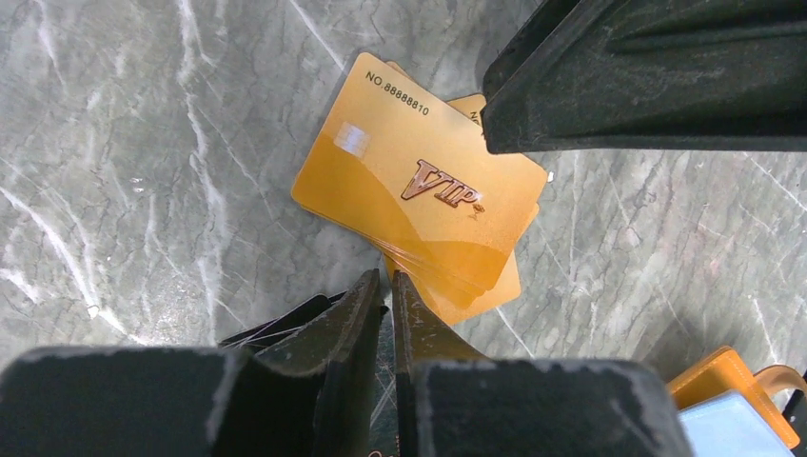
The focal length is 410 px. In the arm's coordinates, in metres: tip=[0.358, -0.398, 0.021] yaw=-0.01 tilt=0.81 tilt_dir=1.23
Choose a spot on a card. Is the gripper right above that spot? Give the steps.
Card: at (402, 176)
Going straight down, the gripper lands at: (381, 275)
Offset right in the image ≈ 0.006 m
Offset up in the image ≈ 0.037 m
Image right, in the arm's axes = (cos(yaw), sin(yaw)) = (cos(-0.01), sin(-0.01)) = (1.000, -0.010)
Image up, in the arm's axes = (-sin(yaw), cos(yaw)) = (0.010, 1.000)
Move = offset right × image right + offset up × image up = 0.006 × (1.000, -0.010) + 0.037 × (0.010, 1.000) = (0.006, 0.037) m
Goal = tip + move = (0.358, -0.398) + (0.006, 0.037) = (0.364, -0.361) m
Length of the move = √(0.006² + 0.037²) = 0.037 m
Lined up (within 0.02 m)? 0.037 ≥ 0.02, so no
